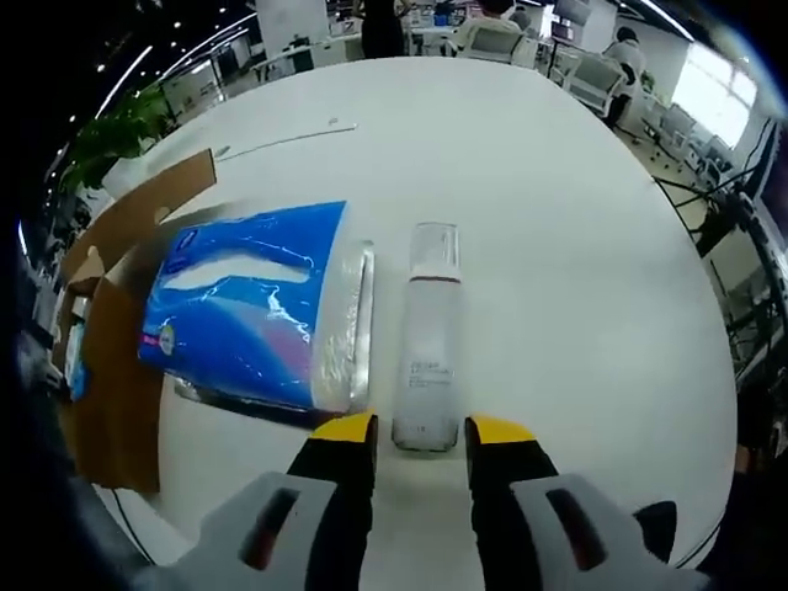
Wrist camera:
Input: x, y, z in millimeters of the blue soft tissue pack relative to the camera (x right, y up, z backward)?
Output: (-70, -13, -83)
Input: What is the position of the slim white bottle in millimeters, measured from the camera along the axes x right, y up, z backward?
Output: (5, -52, -100)
